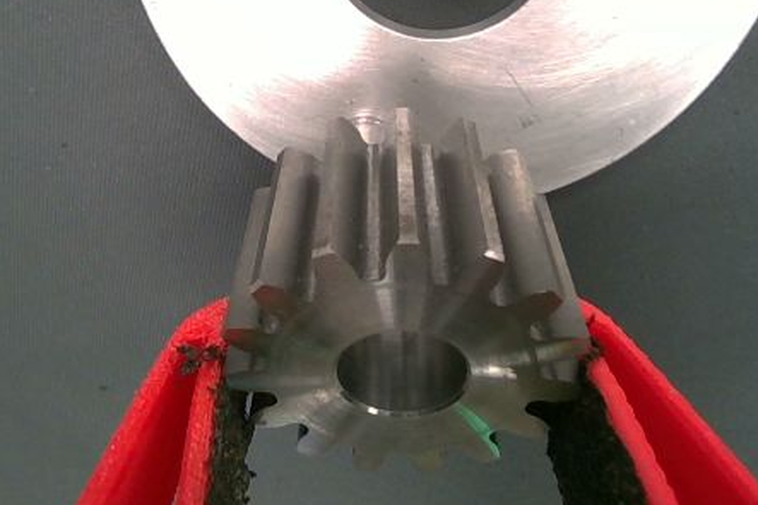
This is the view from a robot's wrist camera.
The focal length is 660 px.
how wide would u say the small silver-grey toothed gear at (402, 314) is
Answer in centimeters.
approximately 4.2 centimeters
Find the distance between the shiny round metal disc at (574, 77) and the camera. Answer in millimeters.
approximately 147 millimeters
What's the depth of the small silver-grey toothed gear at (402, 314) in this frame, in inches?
approximately 3.0 inches
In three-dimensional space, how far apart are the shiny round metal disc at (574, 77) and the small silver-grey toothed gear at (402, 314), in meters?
approximately 0.093 meters
